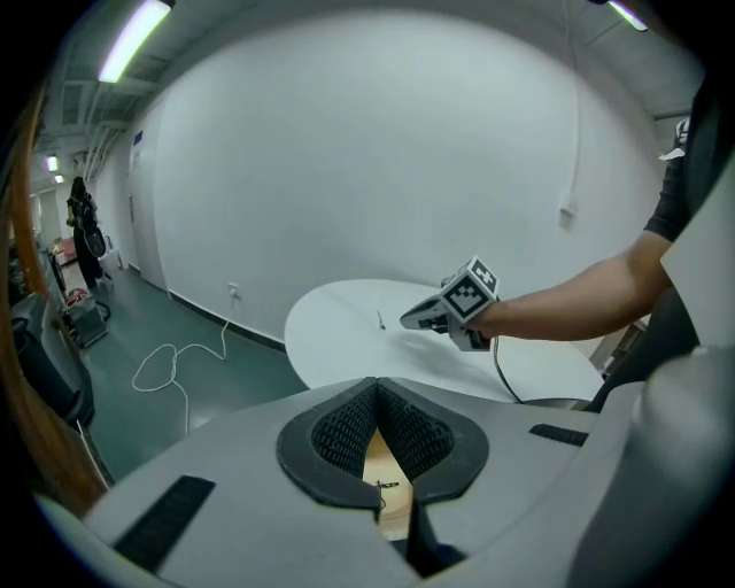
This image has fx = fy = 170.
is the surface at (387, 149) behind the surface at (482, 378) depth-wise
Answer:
yes
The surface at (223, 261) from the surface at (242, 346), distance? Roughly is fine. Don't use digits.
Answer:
six hundred thirty-nine millimetres
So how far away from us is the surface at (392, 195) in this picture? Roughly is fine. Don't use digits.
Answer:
six hundred seventy millimetres
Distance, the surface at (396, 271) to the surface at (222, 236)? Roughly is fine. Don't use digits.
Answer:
one thousand one hundred sixteen millimetres
